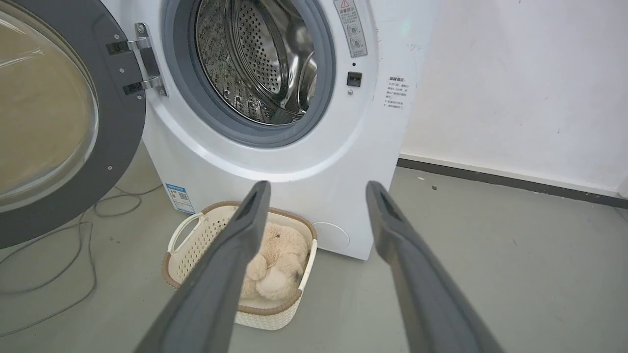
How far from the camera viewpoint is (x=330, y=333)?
20.64 inches

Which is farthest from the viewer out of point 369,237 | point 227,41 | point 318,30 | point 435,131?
point 435,131

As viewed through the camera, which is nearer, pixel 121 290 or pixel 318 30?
pixel 318 30

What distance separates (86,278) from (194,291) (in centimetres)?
82.3

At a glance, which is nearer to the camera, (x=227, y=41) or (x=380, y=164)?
(x=380, y=164)

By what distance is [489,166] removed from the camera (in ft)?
2.94

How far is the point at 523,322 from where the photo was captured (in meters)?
0.54

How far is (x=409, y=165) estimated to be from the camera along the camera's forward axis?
988 mm

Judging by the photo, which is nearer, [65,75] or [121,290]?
[65,75]

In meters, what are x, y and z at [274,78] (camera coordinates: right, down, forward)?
(-0.124, -0.325, 0.801)

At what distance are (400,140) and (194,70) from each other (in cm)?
45.3

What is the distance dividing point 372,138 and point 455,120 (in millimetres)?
588

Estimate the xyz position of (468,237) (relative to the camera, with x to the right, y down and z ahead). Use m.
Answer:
(0.489, 0.193, 0.740)

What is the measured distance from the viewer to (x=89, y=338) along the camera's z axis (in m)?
0.50

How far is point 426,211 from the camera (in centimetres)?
82.6

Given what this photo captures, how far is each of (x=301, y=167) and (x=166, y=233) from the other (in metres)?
0.51

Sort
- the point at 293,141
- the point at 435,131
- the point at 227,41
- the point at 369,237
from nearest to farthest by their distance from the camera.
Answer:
the point at 293,141, the point at 369,237, the point at 227,41, the point at 435,131

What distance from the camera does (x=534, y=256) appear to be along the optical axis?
685 millimetres

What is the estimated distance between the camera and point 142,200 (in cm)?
84.6

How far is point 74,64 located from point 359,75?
0.46 metres

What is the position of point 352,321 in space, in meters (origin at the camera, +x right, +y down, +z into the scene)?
(0.093, 0.335, 0.545)

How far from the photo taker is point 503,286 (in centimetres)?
61.3

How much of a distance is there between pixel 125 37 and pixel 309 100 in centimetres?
51.8
